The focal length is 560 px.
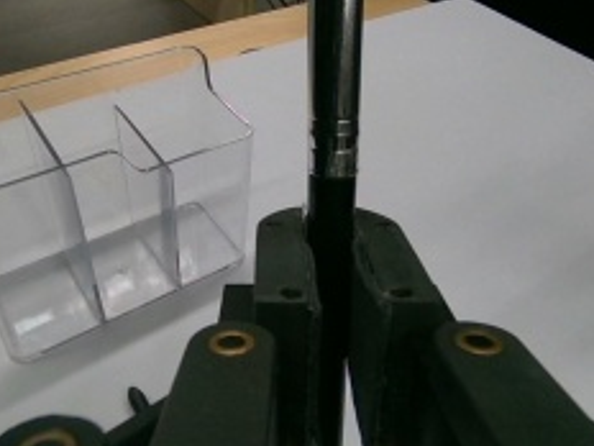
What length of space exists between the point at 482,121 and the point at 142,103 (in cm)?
27.1

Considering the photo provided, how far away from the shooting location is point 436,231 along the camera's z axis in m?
0.34

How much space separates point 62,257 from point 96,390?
64mm

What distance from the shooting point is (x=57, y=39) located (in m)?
1.69

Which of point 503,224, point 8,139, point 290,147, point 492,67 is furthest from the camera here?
point 492,67

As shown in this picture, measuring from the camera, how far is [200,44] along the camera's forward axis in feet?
1.71

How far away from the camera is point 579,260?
333mm

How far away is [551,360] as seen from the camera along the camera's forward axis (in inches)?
11.05

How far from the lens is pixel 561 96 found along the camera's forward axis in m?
0.47

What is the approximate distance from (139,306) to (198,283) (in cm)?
3.4

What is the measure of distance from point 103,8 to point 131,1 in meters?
0.11

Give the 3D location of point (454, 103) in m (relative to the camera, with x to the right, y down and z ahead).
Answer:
(0.124, -0.095, 0.448)

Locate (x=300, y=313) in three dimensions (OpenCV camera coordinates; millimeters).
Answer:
(0, 12, 75)

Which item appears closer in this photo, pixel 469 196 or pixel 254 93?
pixel 469 196

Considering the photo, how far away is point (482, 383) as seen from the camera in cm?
6.3

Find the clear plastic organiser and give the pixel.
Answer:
[88, 206]

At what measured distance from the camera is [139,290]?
266mm

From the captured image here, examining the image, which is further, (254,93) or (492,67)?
(492,67)

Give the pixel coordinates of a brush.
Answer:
(331, 173)
